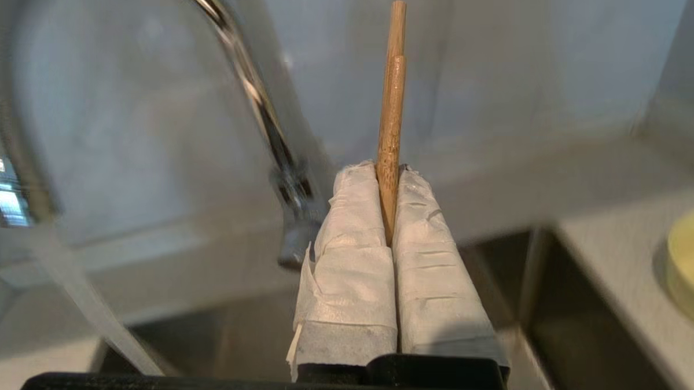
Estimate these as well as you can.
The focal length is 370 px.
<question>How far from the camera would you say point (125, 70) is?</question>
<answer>34.9 cm.</answer>
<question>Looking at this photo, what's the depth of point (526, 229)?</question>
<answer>41.2 cm.</answer>
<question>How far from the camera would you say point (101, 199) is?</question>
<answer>43.5 cm.</answer>
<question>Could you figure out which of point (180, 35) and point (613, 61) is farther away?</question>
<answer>Point (613, 61).</answer>
